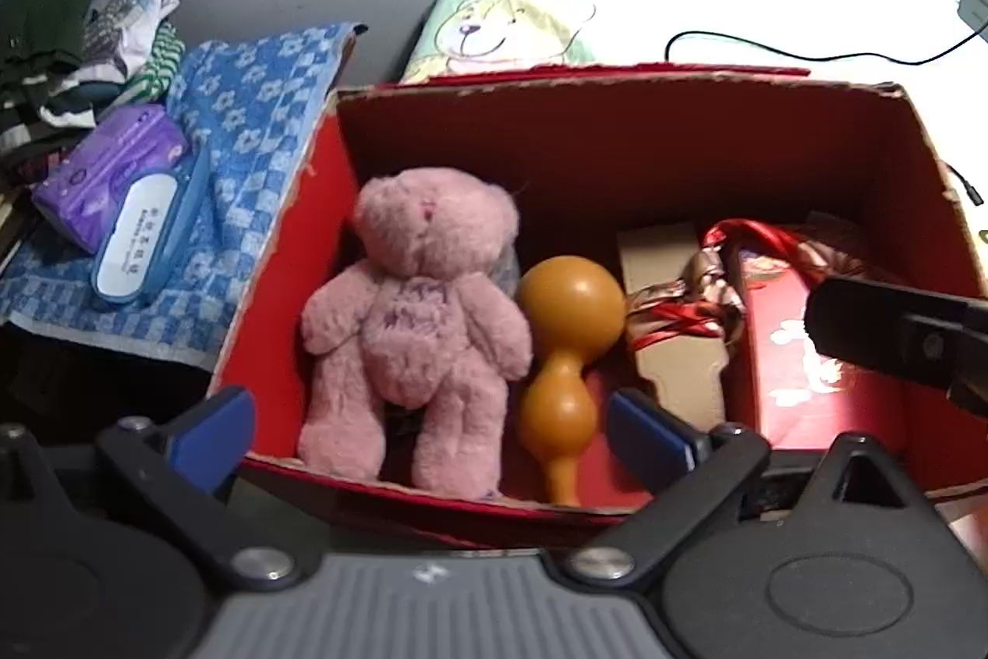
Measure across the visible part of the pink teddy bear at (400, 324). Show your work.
Physical size ~ 10.0 cm
Opposite edges: (304, 306), (532, 349)
Size in the image = sqrt((532 - 304)**2 + (349 - 306)**2) = 232 px
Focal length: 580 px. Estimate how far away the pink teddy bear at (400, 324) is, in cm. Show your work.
Distance = focal length * physical size / size in the image = 580 * 10.0 / 232 = 25.0 cm
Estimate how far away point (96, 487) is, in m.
0.08
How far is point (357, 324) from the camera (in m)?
0.25
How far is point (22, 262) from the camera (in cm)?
52.7
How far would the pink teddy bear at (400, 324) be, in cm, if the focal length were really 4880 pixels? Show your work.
Distance = focal length * physical size / size in the image = 4880 * 10.0 / 232 = 210.3 cm
